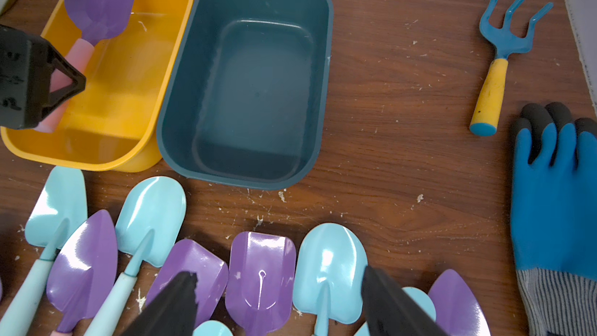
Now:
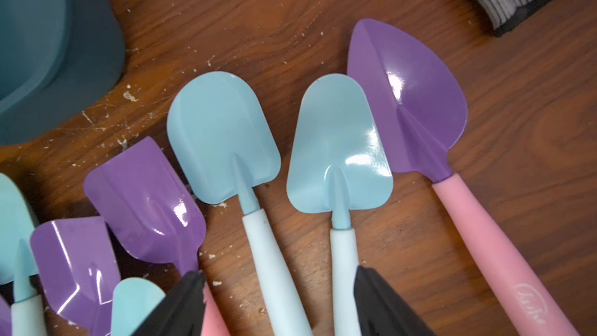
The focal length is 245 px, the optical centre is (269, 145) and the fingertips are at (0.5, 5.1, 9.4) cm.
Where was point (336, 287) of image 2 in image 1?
out of view
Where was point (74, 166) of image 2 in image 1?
[219, 210]
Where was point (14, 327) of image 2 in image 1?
[113, 292]
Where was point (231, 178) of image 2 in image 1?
[316, 300]
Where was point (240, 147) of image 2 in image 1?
[336, 285]
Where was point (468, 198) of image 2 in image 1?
out of view
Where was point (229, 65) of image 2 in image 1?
[353, 225]
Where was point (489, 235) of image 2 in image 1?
out of view
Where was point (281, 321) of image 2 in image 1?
out of view
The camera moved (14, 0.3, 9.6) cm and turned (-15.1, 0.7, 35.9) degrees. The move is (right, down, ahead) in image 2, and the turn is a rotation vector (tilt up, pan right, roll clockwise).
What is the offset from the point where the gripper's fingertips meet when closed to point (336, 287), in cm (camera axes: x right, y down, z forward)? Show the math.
Match in image 1: out of view, so can't triangulate
Depth: about 16.9 cm
Right of the camera: about 4.6 cm
Down from the camera: about 9.2 cm
From the fingertips = (right, down, depth) - fingertips = (4.6, 9.2, 16.9) - (0.5, 5.1, 9.4) = (4.1, 4.1, 7.5) cm
Is that point where the fingertips would close? no
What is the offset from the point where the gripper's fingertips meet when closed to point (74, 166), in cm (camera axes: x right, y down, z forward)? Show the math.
Match in image 1: (219, 210)
Lens distortion: small
Corrected for the turn = (219, 210) rotated by (15.1, -0.7, -35.9) degrees = (245, 165)
Parallax in x = 245 - 74 = 171 px
Pixels from centre = 245 - 269 = -24 px
Depth = (focal length * move right - pixels from centre * move ahead) / parallax = (245 * 14 - (-24) * 9.6) / 171 = (3430 - (-230.4)) / 171 = 3660.4 / 171 = 21.4 cm
Right of the camera = (x - centre x) * depth / focal length = (74 - 269) * 21.4 / 245 = -17.0 cm
Down from the camera = (y - centre y) * depth / focal length = (166 - 145) * 21.4 / 245 = 1.8 cm
From the fingertips = (right, down, depth) - fingertips = (-17.0, 1.8, 21.4) - (0.5, 5.1, 9.4) = (-17.5, -3.3, 12.0) cm
Is that point where the fingertips would close? no
